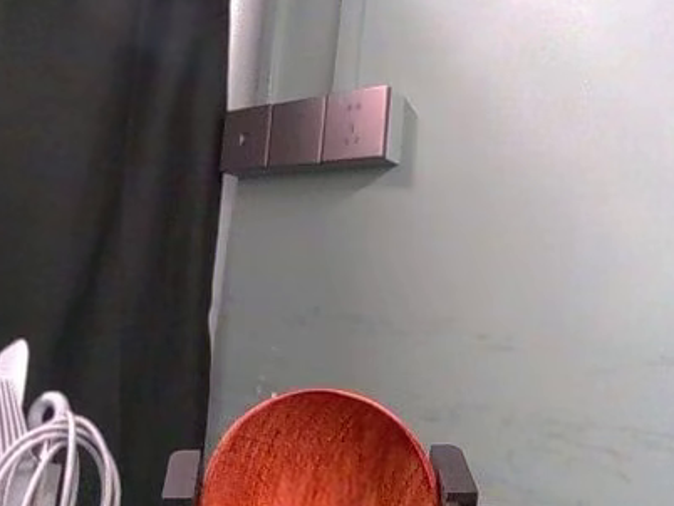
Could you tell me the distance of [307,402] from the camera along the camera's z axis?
165 millimetres

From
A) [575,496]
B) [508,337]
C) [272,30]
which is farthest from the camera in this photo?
[272,30]

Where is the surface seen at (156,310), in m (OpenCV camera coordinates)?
(-0.239, 0.077, 0.860)

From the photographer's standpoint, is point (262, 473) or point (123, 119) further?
point (123, 119)

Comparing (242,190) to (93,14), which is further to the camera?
(242,190)

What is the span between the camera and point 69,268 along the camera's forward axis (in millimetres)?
793

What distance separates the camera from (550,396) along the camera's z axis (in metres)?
0.663

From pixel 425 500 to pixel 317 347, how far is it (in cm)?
66.8

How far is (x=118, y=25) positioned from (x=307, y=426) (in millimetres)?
790

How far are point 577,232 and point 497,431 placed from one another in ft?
0.701

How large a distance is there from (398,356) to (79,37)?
55.0 cm

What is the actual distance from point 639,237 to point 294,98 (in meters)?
0.456

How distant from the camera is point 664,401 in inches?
23.98

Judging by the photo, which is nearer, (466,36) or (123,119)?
(466,36)

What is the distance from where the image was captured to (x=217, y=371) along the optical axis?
0.917m

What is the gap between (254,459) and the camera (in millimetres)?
163

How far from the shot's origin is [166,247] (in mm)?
866

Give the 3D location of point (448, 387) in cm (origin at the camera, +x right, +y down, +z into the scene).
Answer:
(11.7, 14.3, 72.2)

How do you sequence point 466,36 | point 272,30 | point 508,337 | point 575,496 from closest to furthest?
point 575,496 → point 508,337 → point 466,36 → point 272,30

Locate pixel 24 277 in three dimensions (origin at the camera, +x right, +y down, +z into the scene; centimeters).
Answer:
(-37.6, 3.0, 76.2)

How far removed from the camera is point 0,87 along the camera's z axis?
0.730 meters

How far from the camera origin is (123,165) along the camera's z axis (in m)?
0.839

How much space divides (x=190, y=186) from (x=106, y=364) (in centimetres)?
25.6
